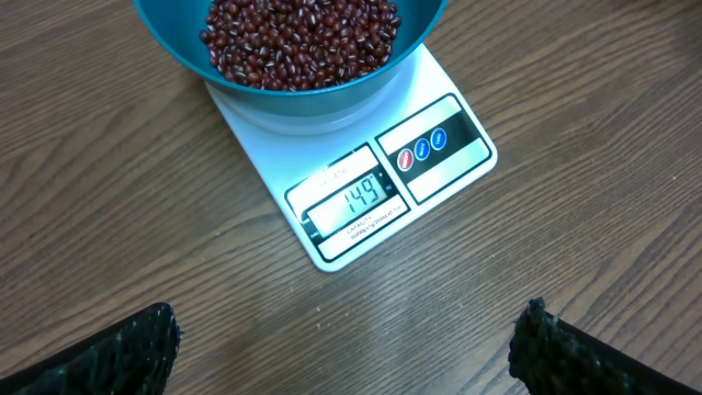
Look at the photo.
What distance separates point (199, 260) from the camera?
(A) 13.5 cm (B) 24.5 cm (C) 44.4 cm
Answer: B
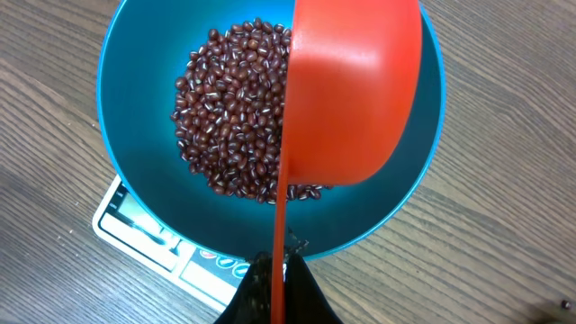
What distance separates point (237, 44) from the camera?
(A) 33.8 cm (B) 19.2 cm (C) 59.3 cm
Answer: B
